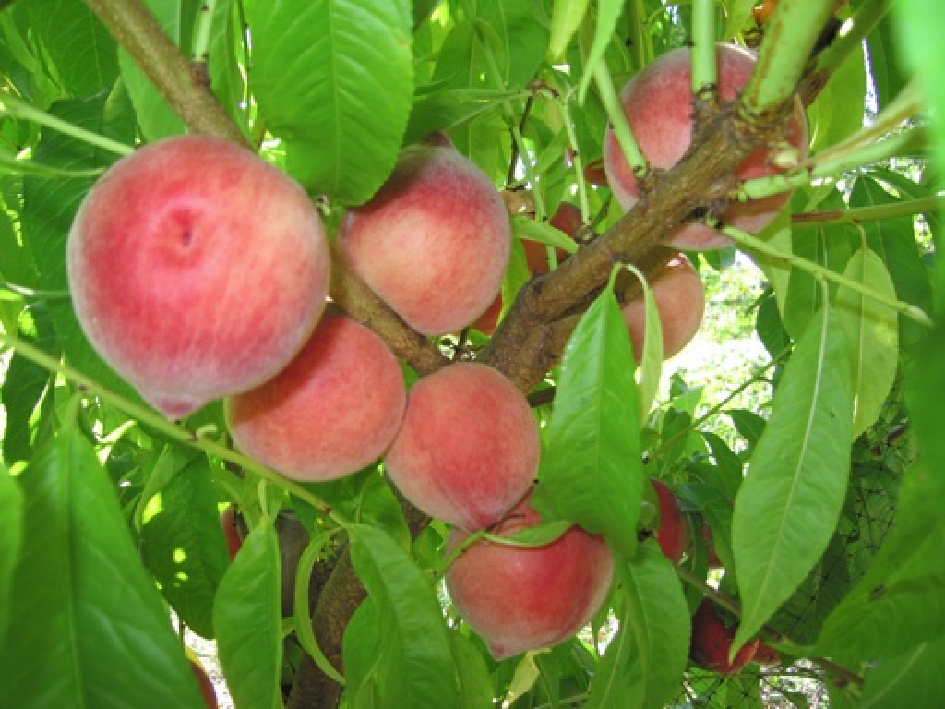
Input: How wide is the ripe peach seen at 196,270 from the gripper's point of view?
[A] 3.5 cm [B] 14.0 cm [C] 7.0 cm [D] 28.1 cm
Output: C
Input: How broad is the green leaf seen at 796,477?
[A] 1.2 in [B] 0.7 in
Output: A
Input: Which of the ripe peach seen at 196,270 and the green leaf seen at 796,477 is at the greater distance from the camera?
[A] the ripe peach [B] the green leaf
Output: B
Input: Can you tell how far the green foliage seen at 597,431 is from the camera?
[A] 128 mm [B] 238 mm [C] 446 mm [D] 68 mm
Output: C
